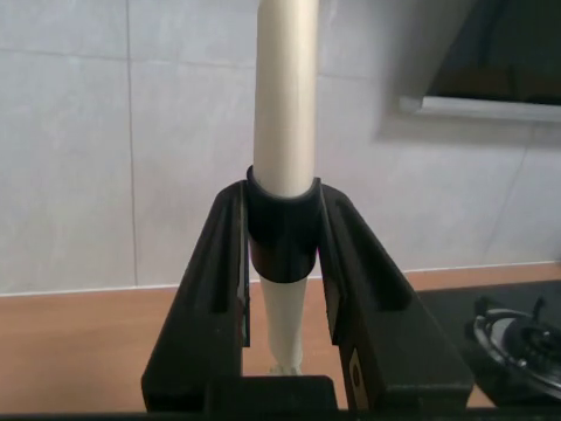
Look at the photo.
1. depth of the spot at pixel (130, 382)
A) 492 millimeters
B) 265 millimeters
A)
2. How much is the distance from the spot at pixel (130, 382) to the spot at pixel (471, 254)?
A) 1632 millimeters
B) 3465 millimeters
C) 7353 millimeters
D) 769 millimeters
D)
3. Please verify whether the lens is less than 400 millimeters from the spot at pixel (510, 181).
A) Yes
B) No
B)
